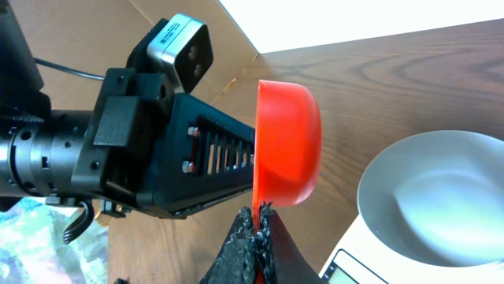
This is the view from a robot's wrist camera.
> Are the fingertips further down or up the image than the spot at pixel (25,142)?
Down.
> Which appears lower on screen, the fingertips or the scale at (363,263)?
The scale at (363,263).
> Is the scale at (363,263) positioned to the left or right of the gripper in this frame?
right
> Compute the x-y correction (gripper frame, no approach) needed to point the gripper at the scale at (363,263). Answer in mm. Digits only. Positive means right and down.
(113, 146)
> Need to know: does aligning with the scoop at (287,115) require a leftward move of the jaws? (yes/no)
No.
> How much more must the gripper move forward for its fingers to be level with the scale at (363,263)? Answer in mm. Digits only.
109
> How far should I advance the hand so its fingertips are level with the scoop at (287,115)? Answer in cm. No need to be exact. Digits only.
4
